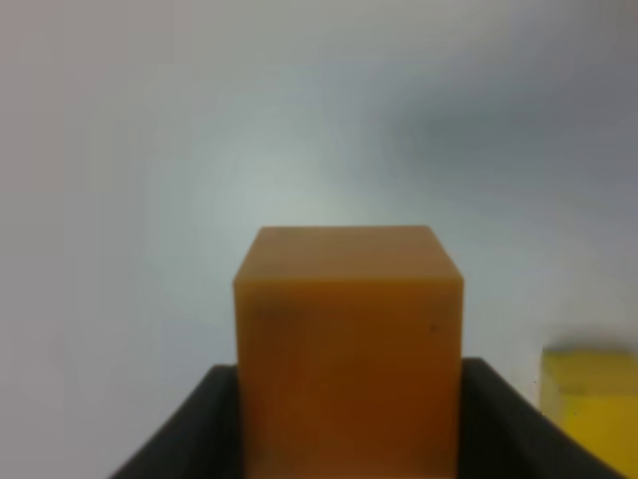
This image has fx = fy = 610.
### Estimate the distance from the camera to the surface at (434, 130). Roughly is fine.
About 24 centimeters

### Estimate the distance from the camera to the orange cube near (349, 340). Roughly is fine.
About 11 centimeters

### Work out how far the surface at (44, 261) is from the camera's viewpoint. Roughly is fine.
About 27 centimeters

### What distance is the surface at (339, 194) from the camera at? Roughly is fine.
About 25 centimeters

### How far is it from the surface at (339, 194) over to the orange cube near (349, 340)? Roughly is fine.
About 14 centimeters

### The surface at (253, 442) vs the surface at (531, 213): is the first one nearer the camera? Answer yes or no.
Yes

